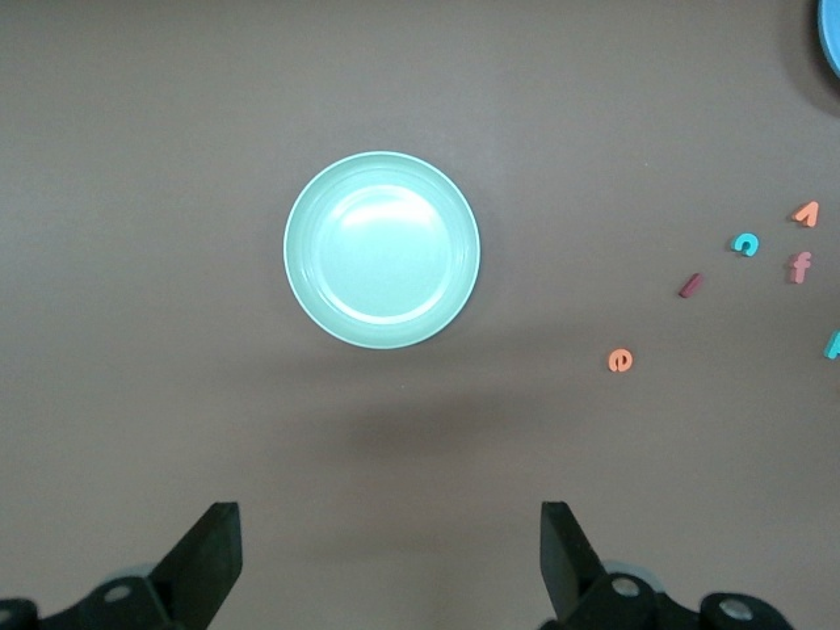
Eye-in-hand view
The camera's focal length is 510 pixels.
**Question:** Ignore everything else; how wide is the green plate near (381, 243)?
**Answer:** Something like 19.8 centimetres.

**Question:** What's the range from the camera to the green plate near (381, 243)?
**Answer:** It's about 53.2 centimetres away.

